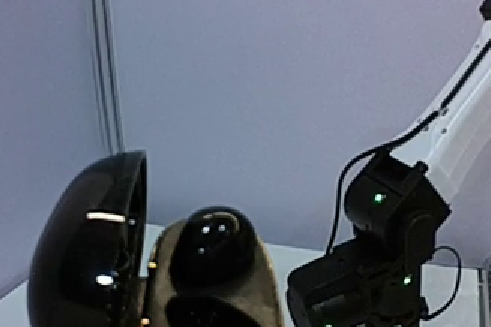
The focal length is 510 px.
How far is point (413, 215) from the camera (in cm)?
38.4
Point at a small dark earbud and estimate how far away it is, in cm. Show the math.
Pixel: (215, 246)
Edges: (174, 247), (256, 247)
Apparent size = 256 - 174 = 82 px
Real size ≈ 1.5 cm
Distance = focal length × real size / apparent size = 510 × 1.5 / 82 = 9.3 cm
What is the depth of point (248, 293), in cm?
8.3
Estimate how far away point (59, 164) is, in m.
0.902
